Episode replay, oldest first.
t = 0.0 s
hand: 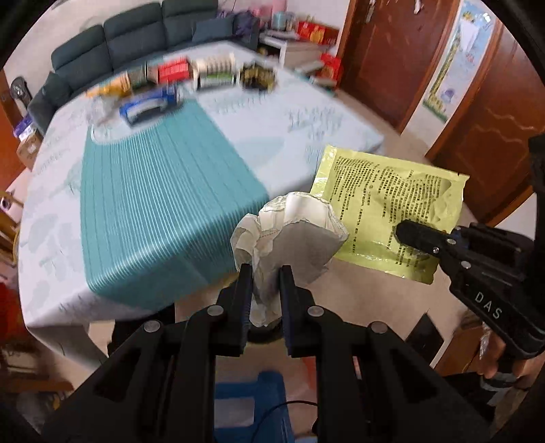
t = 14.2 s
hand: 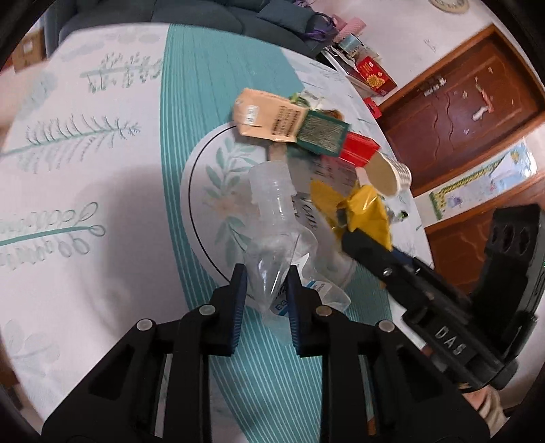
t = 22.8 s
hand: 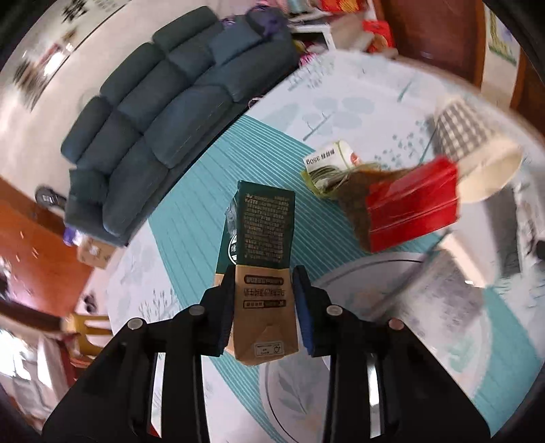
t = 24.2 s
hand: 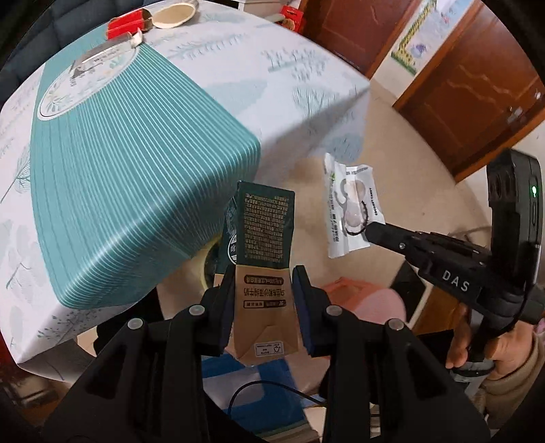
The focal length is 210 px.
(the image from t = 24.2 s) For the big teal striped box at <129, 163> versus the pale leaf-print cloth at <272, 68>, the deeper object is the pale leaf-print cloth.
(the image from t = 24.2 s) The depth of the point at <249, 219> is 119 millimeters.
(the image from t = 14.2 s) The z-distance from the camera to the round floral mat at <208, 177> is 167 millimeters.
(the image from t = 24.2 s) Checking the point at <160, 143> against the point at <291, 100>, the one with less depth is the point at <160, 143>.
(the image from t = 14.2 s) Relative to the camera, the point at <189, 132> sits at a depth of 174 millimeters.
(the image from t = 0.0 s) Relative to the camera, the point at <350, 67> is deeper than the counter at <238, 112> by 1563 millimeters.
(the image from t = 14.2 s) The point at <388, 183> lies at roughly 240 millimeters from the camera.
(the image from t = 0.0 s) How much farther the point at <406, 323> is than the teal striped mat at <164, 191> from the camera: 618 millimeters.
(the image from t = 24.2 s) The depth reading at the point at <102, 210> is 144 millimeters.
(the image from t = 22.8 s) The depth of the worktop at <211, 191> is 279 millimeters.
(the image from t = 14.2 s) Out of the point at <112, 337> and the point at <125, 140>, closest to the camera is the point at <112, 337>.
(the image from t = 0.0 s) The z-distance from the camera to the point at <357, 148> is 331 millimeters.
